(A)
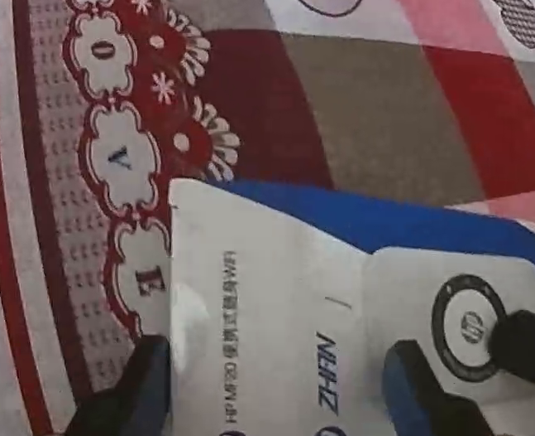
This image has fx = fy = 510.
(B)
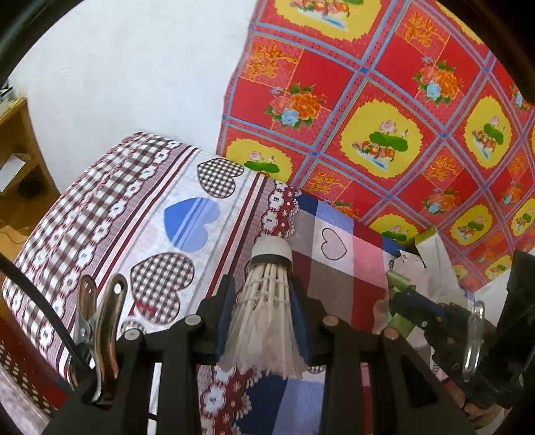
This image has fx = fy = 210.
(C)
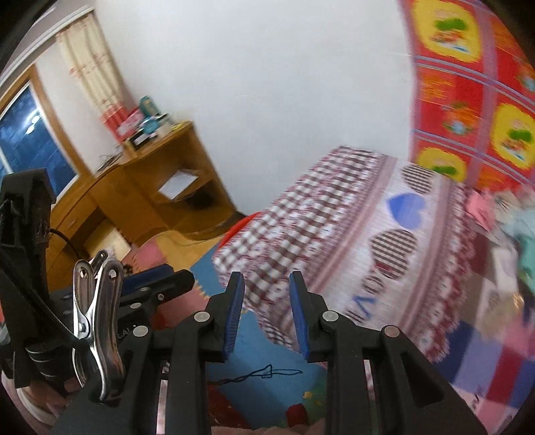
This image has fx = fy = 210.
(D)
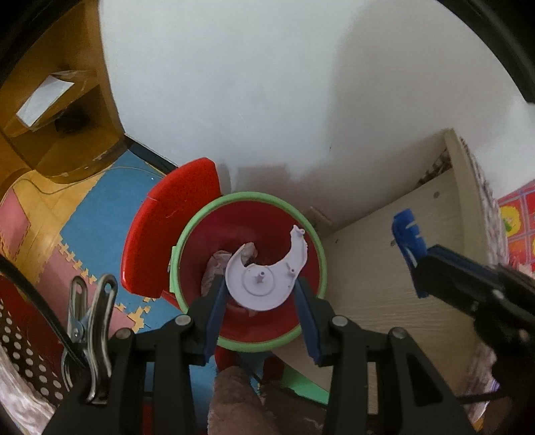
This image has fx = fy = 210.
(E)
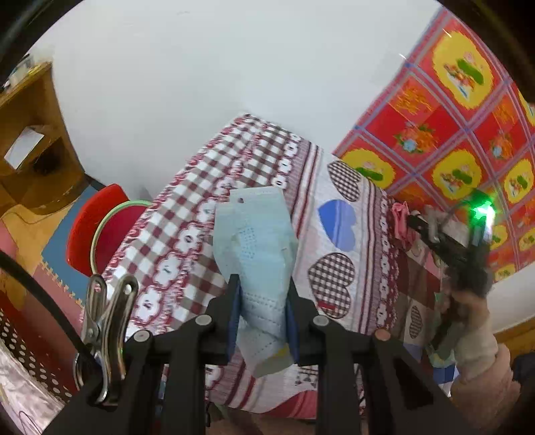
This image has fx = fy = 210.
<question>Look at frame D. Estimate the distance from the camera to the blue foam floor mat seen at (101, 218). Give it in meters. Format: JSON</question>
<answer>{"value_m": 0.674}</answer>
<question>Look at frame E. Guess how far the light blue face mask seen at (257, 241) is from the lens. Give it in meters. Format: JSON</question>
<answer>{"value_m": 0.125}</answer>
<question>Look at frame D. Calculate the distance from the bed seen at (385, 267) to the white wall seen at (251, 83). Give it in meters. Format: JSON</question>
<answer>{"value_m": 0.381}</answer>
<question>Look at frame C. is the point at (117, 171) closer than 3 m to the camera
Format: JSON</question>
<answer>{"value": true}</answer>
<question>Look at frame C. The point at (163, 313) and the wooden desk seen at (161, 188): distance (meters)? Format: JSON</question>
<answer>{"value_m": 0.873}</answer>
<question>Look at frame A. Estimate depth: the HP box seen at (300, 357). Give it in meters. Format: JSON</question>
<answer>{"value_m": 0.116}</answer>
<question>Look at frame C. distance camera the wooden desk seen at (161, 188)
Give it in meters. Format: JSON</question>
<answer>{"value_m": 1.319}</answer>
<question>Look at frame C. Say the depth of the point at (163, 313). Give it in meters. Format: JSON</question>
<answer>{"value_m": 1.149}</answer>
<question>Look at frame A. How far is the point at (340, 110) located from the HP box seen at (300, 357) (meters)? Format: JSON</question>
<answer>{"value_m": 0.103}</answer>
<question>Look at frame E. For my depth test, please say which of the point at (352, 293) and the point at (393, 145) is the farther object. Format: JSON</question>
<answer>{"value": "point at (393, 145)"}</answer>
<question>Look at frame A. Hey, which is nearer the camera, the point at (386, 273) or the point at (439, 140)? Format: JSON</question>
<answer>{"value": "point at (386, 273)"}</answer>
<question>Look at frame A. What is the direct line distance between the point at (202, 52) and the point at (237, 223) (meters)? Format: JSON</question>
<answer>{"value_m": 0.079}</answer>
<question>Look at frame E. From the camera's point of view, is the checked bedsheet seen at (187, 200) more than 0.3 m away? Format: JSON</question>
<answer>{"value": false}</answer>
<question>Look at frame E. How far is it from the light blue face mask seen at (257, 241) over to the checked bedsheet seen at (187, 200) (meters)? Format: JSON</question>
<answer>{"value_m": 0.128}</answer>
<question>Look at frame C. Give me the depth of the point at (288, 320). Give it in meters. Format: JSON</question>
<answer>{"value_m": 0.233}</answer>
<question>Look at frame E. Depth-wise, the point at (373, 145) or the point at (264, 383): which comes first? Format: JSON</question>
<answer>{"value": "point at (264, 383)"}</answer>
